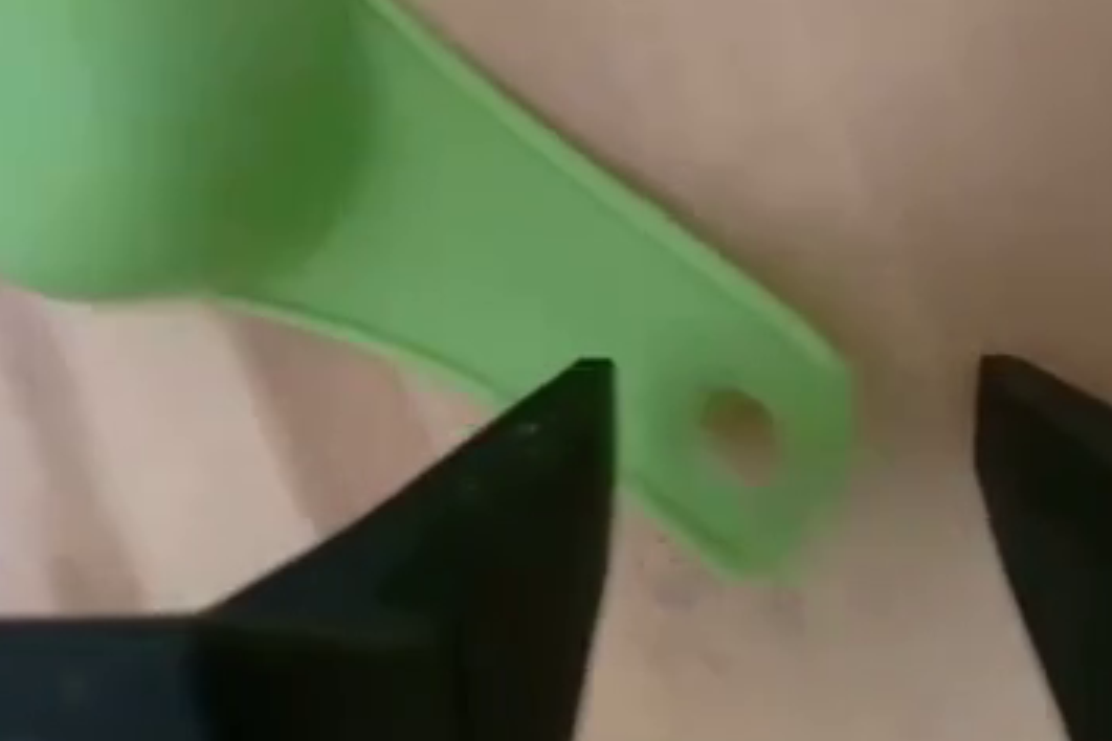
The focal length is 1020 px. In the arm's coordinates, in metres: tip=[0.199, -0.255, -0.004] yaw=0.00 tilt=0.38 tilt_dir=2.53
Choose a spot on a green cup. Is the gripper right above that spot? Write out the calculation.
Green cup: pixel (117, 73)
Spot straight below the gripper: (817, 391)
Error right in the image ≈ -0.072 m
Error up in the image ≈ 0.037 m
Image right, in the arm's axes = (cos(yaw), sin(yaw)) = (cos(0.00), sin(0.00)) = (1.000, 0.000)
Image up, in the arm's axes = (-sin(yaw), cos(yaw)) = (0.000, 1.000)
Move = error right × image right + error up × image up = -0.072 × (1.000, 0.000) + 0.037 × (0.000, 1.000) = (-0.072, 0.037) m
Target = tip + move = (0.199, -0.255) + (-0.072, 0.037) = (0.127, -0.218) m
Length of the move = √((-0.072)² + 0.037²) = 0.081 m
Lined up (within 0.02 m)? 0.081 ≥ 0.02, so no
